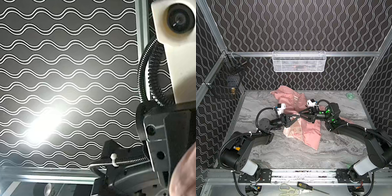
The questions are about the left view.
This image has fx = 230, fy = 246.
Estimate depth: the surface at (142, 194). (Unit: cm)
37.4 cm or so.
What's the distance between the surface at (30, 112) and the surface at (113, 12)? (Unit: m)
Approximately 0.419 m.
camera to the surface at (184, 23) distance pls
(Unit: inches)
The surface at (184, 23) sits about 5.6 in away.
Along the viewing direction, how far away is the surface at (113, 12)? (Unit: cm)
Its depth is about 62.9 cm.
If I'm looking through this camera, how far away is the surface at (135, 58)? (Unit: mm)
I'd estimate 662 mm.
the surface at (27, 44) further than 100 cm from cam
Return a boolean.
false
